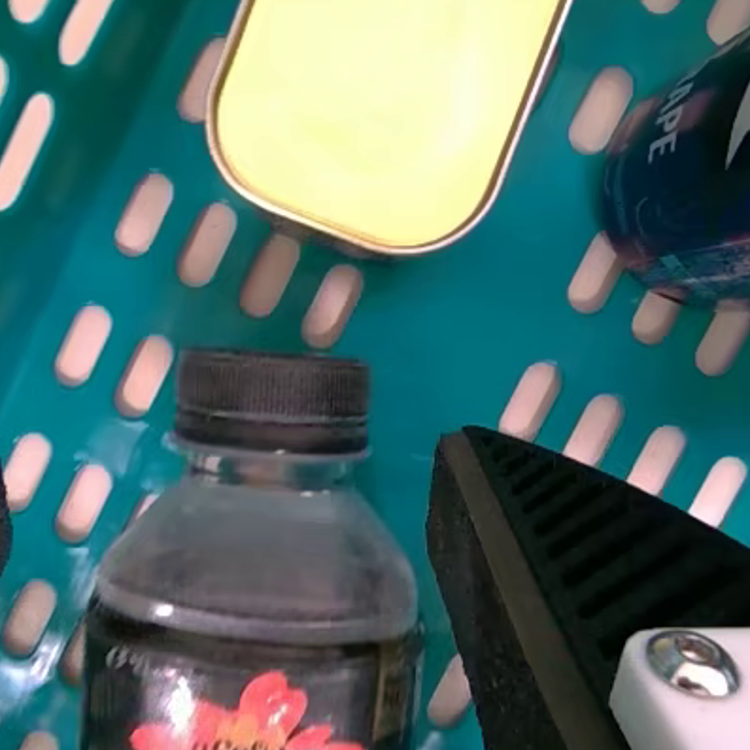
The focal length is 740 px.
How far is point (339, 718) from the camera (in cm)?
12.3
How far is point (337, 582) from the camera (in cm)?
13.0
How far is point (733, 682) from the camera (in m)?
0.062
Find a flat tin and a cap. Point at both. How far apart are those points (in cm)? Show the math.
Flat tin: at (403, 85), depth ≈ 13.5 cm
Cap: at (271, 403), depth ≈ 13.1 cm
Offset in the image plane ≈ 6.3 cm
Depth offset = 13.5 - 13.1 = 0.4 cm
Distance = √(offset in the image plane² + depth offset²) = √(6.3² + 0.4²) = 6.3 cm
